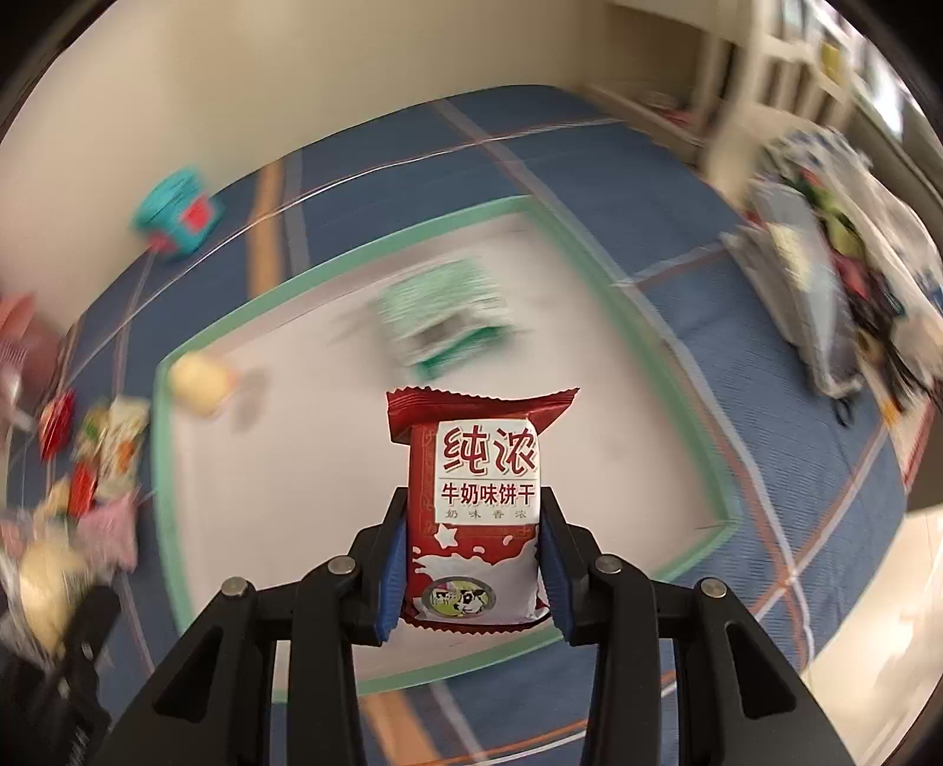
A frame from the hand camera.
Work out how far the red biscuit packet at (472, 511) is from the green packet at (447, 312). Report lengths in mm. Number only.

116

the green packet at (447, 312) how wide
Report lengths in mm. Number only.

63

